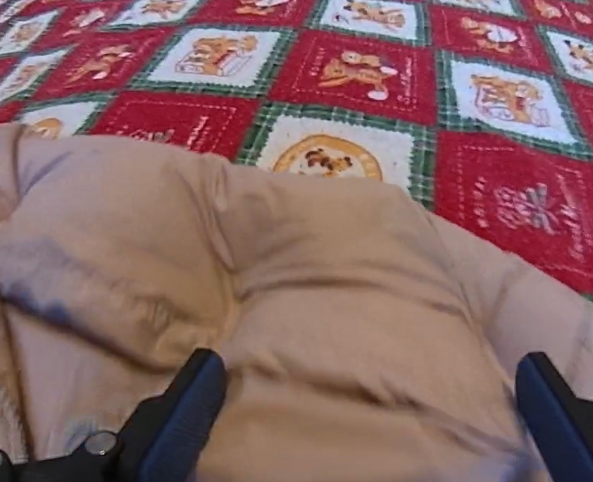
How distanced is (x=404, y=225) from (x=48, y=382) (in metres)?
0.14

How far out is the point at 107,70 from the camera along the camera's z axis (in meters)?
0.28

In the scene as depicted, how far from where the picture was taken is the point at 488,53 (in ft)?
0.88

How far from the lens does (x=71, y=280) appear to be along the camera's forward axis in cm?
12.9

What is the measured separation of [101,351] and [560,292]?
0.518 feet

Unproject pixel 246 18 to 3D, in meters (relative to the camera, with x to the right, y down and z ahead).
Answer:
(-0.045, -0.173, 0.307)

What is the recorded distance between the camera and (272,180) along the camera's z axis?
15.4 cm

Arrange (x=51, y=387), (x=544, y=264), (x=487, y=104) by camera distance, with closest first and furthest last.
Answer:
(x=51, y=387) → (x=544, y=264) → (x=487, y=104)

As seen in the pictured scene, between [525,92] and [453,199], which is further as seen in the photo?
[525,92]

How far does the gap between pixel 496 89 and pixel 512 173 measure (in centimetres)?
8.1

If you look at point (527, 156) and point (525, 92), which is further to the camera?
point (525, 92)

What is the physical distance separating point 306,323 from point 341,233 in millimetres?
33

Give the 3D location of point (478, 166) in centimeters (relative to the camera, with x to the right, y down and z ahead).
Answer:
(9.1, -3.8, 20.3)

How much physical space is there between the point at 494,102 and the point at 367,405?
0.672 feet

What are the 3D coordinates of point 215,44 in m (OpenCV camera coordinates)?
(-0.062, -0.139, 0.283)

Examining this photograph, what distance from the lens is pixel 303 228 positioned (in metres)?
0.14

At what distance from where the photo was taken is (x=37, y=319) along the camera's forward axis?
13.7cm

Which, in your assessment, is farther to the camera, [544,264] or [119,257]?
[544,264]

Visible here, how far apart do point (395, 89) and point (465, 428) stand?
7.90 inches

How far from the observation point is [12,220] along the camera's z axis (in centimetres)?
14.5

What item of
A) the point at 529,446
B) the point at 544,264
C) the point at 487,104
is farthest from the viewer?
the point at 487,104

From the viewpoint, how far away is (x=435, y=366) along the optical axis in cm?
10.8

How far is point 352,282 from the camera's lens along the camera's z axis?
0.13 m
